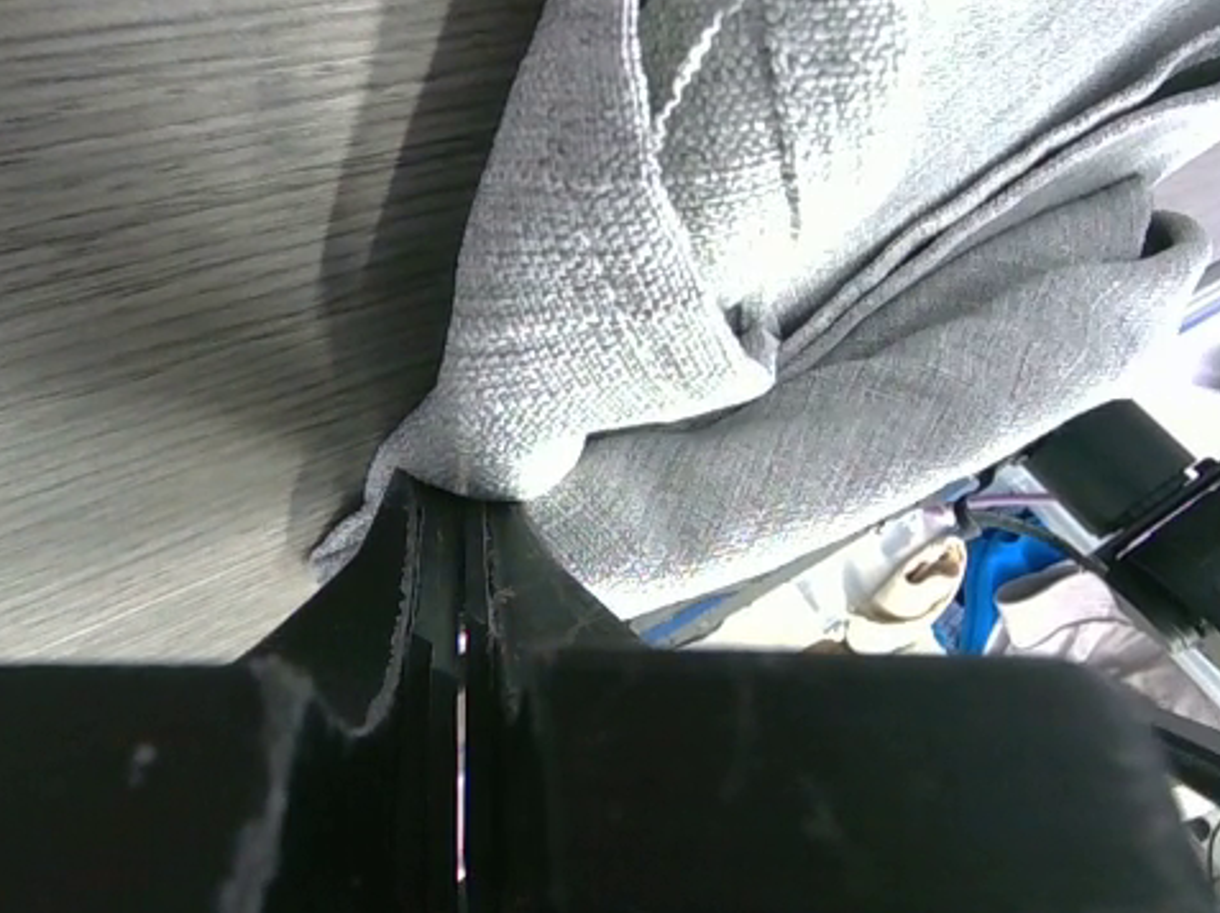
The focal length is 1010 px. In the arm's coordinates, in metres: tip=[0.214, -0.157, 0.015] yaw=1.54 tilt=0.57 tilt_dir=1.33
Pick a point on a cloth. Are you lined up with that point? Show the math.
Cloth: pixel (893, 24)
Spot straight below the gripper: (430, 449)
Gap right in the picture: about 0.036 m
Gap up in the picture: about 0.079 m
Picture right, in the arm's axes = (cos(yaw), sin(yaw)) = (cos(1.54), sin(1.54)) = (0.031, 1.000)
Picture up, in the arm's axes = (-sin(yaw), cos(yaw)) = (-1.000, 0.031)
Move = gap right * picture right + gap up * picture up = 0.036 * (0.031, 1.000) + 0.079 * (-1.000, 0.031) = (-0.078, 0.038) m
Goal = tip + move = (0.214, -0.157) + (-0.078, 0.038) = (0.136, -0.119) m
Length of the move = sqrt((-0.078)^2 + 0.038^2) = 0.087 m
Lined up (within 0.02 m)? 0.087 >= 0.02, so no
